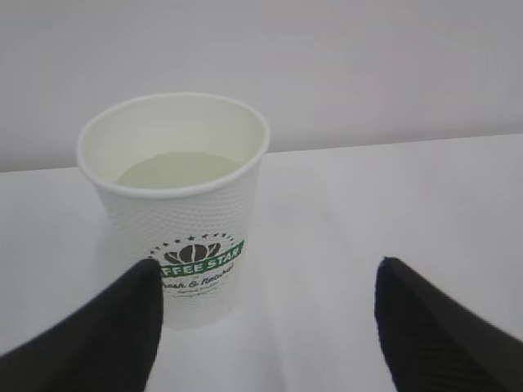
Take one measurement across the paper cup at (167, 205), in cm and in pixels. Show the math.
Actual span ≈ 7.2 cm
Endpoints: (97, 191), (247, 222)
Span in the image = √((247 − 97)² + (222 − 191)²) = 153 px
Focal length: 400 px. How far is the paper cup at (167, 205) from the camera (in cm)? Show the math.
Distance from the camera = focal length × actual span ÷ span in the image = 400 × 7.2 ÷ 153 = 18.8 cm
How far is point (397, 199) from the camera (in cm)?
34.4
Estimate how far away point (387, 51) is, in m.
0.369
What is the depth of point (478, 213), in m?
0.333
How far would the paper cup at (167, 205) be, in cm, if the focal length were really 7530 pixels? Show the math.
Distance from the camera = focal length × actual span ÷ span in the image = 7530 × 7.2 ÷ 153 = 354.4 cm
